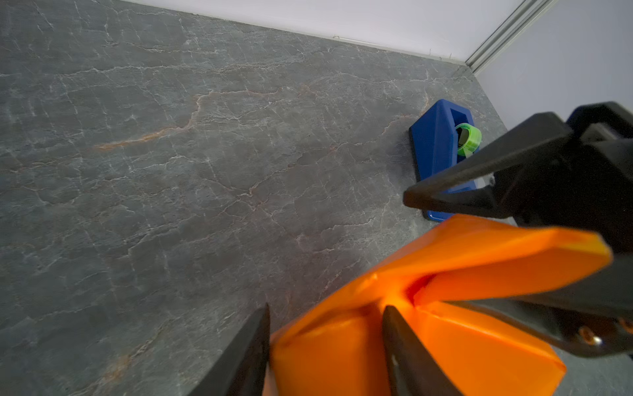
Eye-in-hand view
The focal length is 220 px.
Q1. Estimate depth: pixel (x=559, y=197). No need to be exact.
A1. Roughly 12 cm.

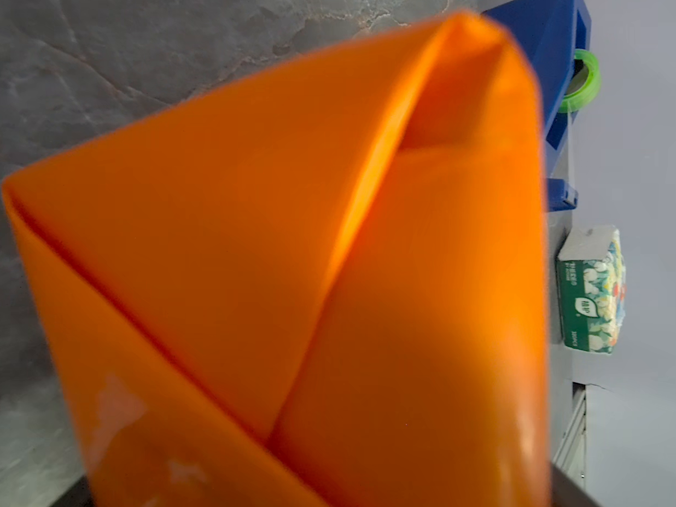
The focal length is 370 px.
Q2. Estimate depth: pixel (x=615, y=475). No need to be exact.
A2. Roughly 71 cm.

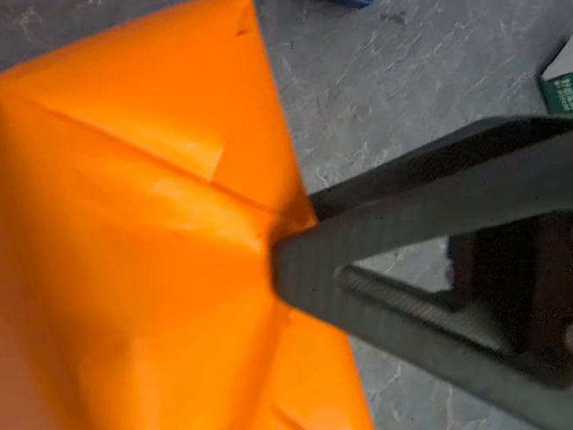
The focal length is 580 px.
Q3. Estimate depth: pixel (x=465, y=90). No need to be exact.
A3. Roughly 50 cm.

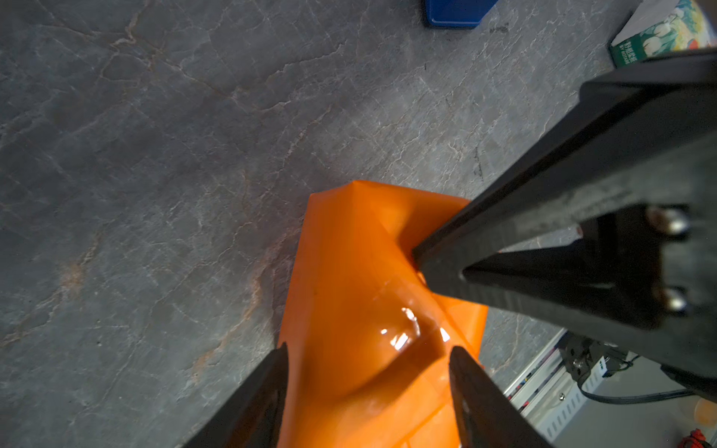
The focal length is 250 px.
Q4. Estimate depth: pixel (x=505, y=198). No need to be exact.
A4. Roughly 8 cm.

